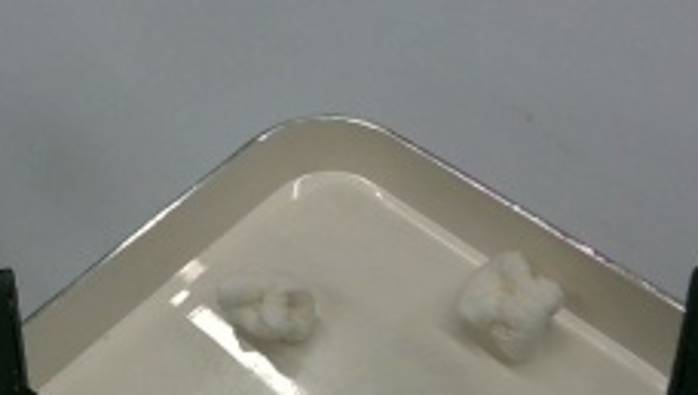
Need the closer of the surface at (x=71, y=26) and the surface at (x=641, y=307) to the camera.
surface at (x=641, y=307)
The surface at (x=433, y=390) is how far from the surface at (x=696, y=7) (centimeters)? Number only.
17.3
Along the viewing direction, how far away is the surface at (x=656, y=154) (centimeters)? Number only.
21.0
